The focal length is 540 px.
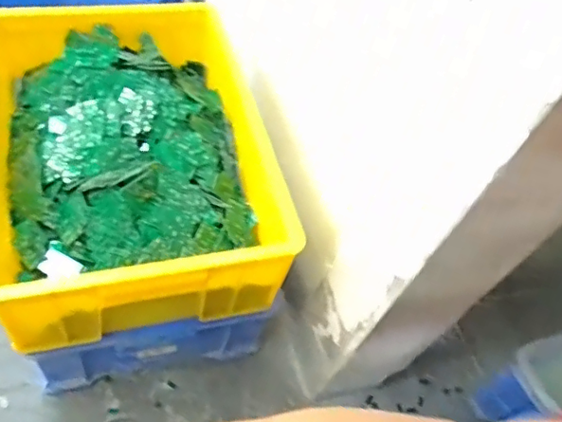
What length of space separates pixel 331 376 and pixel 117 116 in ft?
1.485

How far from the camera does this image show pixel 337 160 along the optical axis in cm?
235.3

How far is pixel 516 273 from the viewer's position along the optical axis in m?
1.102

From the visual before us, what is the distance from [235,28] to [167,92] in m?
1.384

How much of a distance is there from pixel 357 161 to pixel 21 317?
179.9cm

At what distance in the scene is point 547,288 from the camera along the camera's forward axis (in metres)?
1.051

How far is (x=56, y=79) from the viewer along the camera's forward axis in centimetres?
71.0

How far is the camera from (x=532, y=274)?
1.094 m

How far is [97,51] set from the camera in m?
0.725

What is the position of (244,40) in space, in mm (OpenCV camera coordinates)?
(-141, -653, 2068)

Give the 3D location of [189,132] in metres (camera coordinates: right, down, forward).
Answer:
(-0.127, -0.108, 0.735)

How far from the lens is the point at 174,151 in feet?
2.268

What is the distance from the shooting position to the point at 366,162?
87.83 inches

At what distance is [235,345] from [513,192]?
519mm

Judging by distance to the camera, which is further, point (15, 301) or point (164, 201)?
point (164, 201)

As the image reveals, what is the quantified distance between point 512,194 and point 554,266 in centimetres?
73.9

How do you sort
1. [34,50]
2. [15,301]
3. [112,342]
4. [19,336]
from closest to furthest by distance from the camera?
[15,301] < [19,336] < [112,342] < [34,50]

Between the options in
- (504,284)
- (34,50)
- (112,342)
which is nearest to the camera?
(112,342)

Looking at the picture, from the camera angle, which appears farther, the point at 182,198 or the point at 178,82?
the point at 178,82

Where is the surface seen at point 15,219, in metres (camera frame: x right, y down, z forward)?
(-0.324, 0.011, 0.633)

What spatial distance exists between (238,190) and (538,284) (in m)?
0.638

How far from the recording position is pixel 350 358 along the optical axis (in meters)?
0.712
